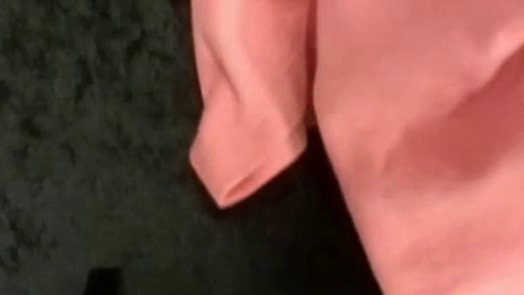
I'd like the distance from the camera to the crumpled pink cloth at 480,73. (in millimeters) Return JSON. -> {"estimate_mm": 216}
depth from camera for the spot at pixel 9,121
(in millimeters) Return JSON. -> {"estimate_mm": 261}
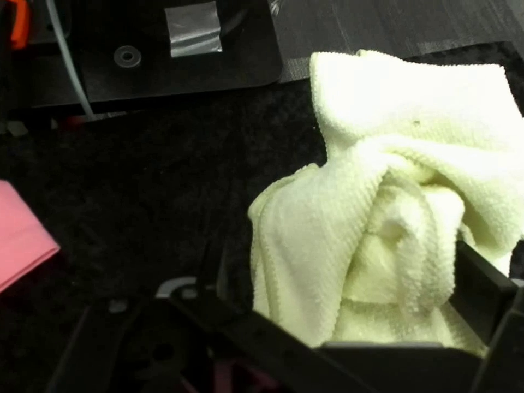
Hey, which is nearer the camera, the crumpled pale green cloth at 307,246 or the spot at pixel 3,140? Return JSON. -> {"estimate": "crumpled pale green cloth at 307,246"}
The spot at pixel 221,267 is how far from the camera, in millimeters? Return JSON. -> {"estimate_mm": 135}
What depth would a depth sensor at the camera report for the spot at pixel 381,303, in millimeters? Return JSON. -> {"estimate_mm": 157}
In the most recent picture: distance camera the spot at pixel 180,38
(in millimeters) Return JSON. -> {"estimate_mm": 263}
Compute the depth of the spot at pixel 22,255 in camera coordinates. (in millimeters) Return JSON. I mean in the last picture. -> {"estimate_mm": 189}
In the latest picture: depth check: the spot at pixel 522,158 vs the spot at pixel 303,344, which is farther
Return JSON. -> {"estimate": "spot at pixel 522,158"}
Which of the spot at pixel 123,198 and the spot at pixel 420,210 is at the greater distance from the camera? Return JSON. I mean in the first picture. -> {"estimate": "spot at pixel 123,198"}
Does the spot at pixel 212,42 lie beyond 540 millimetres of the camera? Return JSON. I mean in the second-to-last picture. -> {"estimate": false}
